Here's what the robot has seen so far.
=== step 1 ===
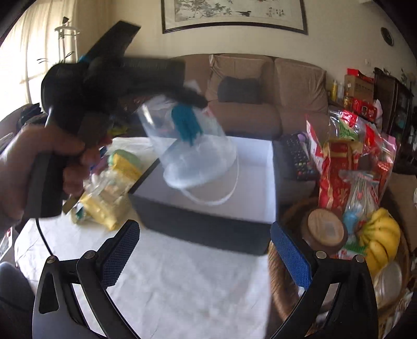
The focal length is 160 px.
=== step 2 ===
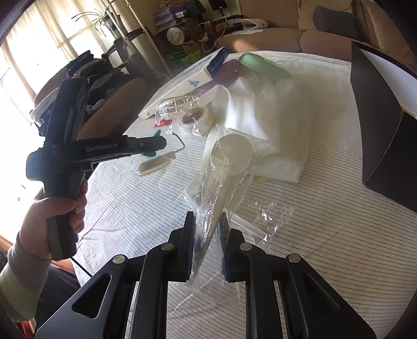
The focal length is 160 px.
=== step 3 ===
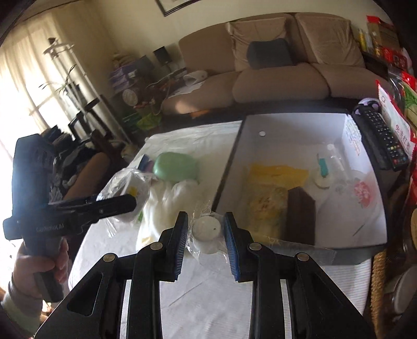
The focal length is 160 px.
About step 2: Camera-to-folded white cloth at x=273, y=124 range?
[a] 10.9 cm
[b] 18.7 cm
[b]
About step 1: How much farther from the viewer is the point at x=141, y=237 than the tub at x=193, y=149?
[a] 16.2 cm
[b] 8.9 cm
[a]
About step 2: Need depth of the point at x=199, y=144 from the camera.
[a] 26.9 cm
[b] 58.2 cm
[a]
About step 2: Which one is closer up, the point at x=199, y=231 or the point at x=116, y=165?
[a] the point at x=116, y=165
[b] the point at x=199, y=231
[b]
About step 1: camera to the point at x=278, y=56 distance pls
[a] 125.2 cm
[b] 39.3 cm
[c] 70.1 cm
[a]
